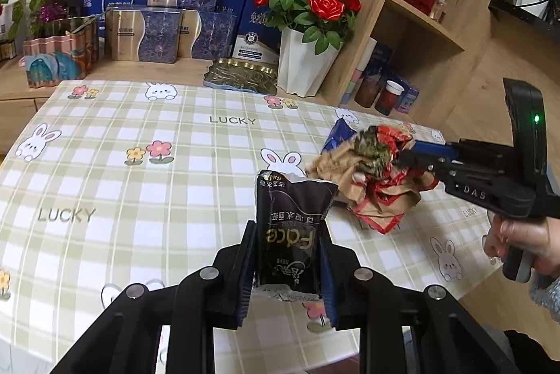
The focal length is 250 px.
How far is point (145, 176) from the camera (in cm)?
31.4
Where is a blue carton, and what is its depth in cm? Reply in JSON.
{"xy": [258, 42], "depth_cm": 79.0}
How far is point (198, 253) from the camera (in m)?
0.262
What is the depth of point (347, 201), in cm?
29.2
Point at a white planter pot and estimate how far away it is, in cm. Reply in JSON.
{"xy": [301, 71], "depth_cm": 64.9}
